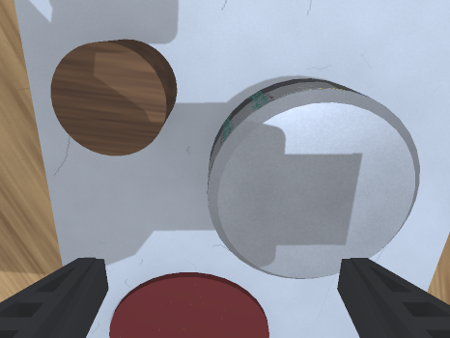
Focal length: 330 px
Depth check: which is nearer the camera, the coaster located at column 189, row 319 or the cylinder located at column 113, row 96?
Options: the cylinder | the coaster
=> the cylinder
How far from the can located at column 310, row 178 is the cylinder located at column 113, row 96?
Options: 16.9 cm | 7.7 cm
=> 7.7 cm
Could you estimate how far the can located at column 310, row 178 is from the camera?
Options: 6.7 cm | 12.4 cm
=> 12.4 cm
I'd like the distance from the camera to the spot at column 271, row 257.
Options: 8.3 cm | 13.8 cm
=> 13.8 cm
I want to know how far the spot at column 13, row 289 is from the camera.
Options: 36.3 cm | 9.5 cm | 18.6 cm
=> 18.6 cm
Which is the more faraway one, the spot at column 429, row 228 or the spot at column 392, row 140?
Options: the spot at column 392, row 140 | the spot at column 429, row 228
=> the spot at column 429, row 228
What's nearer the camera in this picture, the spot at column 256, row 71 or the spot at column 231, row 171?
Options: the spot at column 256, row 71 | the spot at column 231, row 171
=> the spot at column 231, row 171
